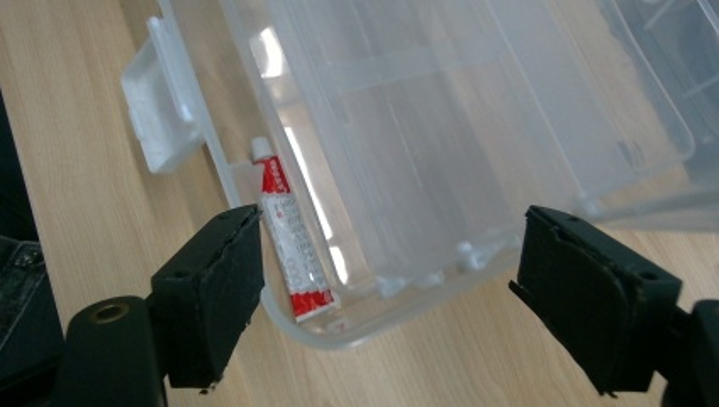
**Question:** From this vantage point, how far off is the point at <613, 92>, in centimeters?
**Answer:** The camera is 41.3 cm from the point at <613, 92>.

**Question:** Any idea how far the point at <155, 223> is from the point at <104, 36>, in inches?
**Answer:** It comes to 6.1 in.

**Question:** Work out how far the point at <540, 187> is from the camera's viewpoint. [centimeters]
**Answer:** Approximately 34.9 cm.

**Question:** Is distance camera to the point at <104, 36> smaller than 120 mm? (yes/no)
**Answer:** No.

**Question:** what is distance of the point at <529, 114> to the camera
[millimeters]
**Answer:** That's 370 mm.

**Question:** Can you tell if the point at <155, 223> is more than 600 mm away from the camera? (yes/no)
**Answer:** No.

